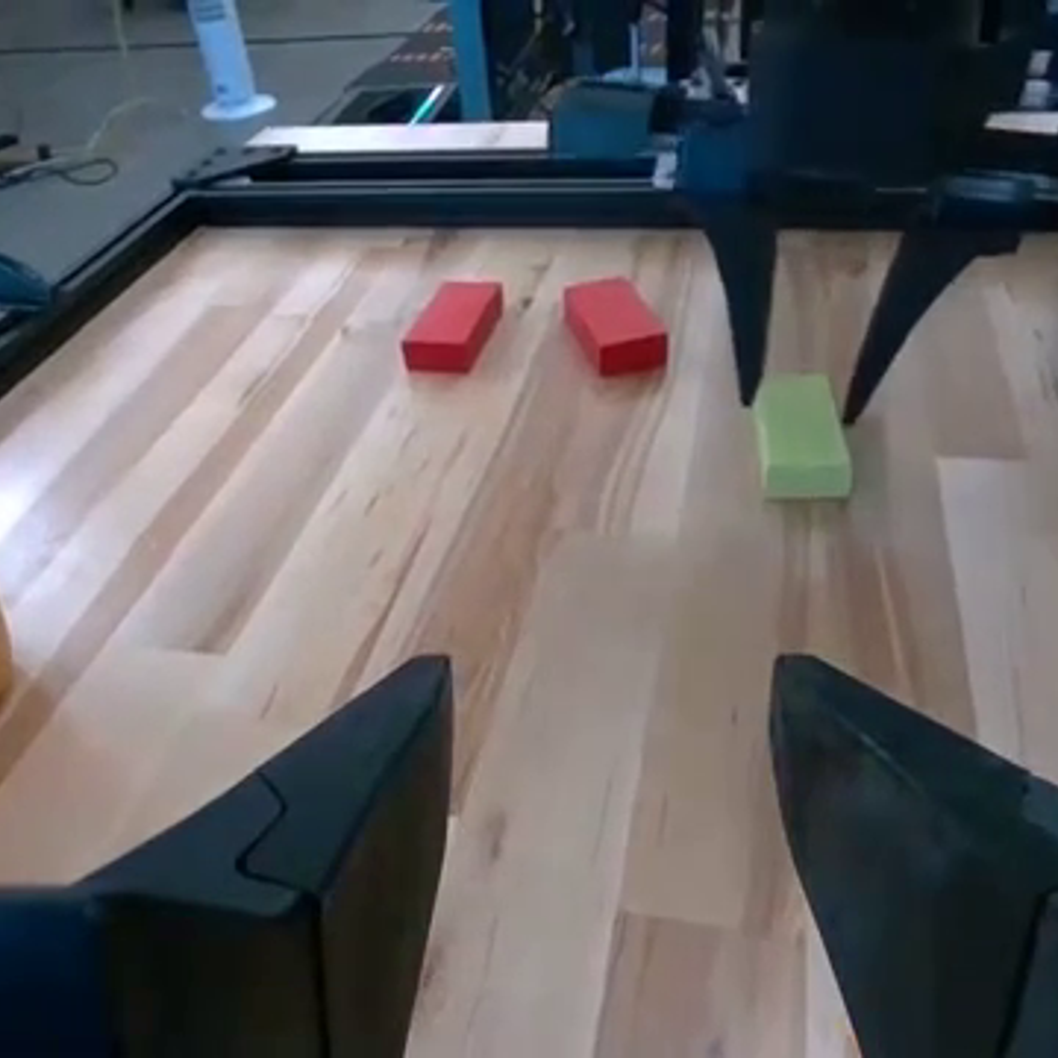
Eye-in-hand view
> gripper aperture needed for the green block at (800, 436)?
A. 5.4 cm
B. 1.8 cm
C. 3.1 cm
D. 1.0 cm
C
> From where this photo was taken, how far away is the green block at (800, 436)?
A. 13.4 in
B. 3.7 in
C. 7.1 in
A
